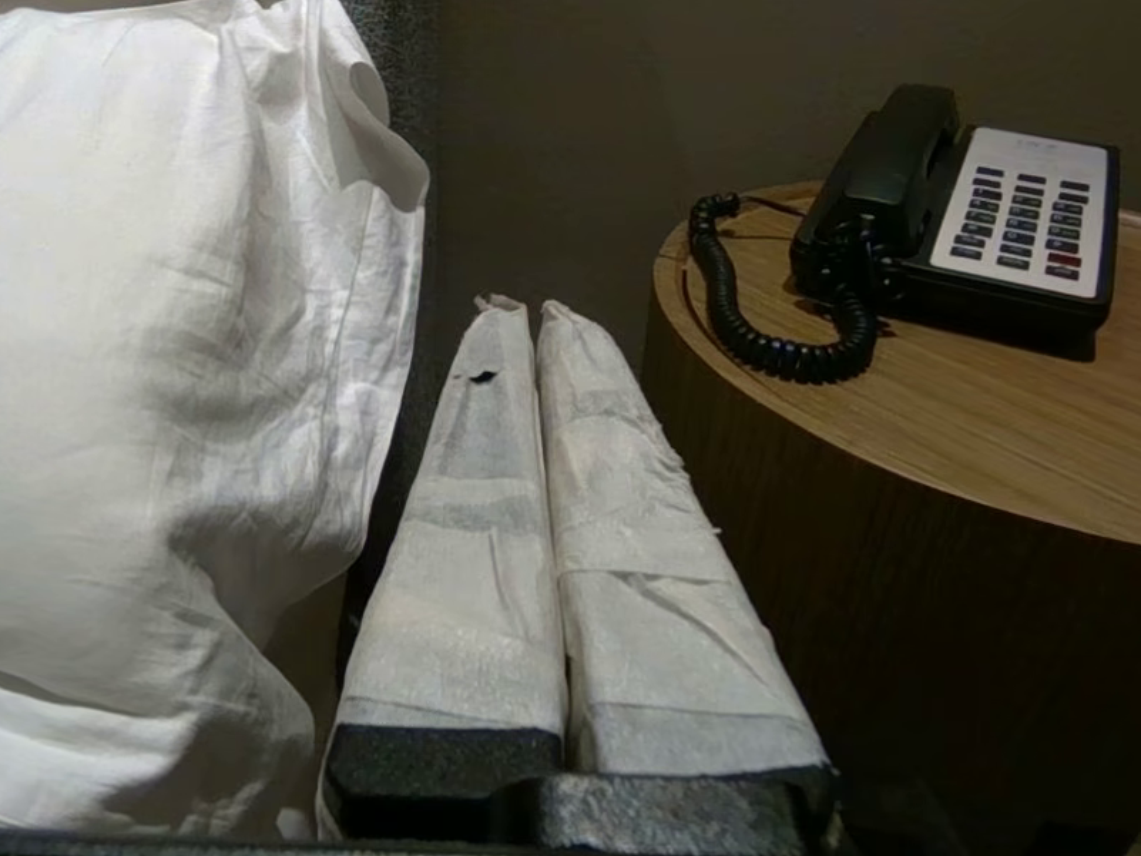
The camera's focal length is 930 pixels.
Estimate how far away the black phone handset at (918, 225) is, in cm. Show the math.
True size: about 23.4 cm
Edge pixels: (697, 262), (1115, 193)
Size in the image = sqrt((1115 - 697)^2 + (262 - 193)^2) = 424 px
Distance from the camera = focal length * true size / size in the image = 930 * 23.4 / 424 = 51.3 cm
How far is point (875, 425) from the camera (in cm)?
40.7
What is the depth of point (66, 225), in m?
0.361
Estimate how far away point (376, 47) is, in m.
0.493
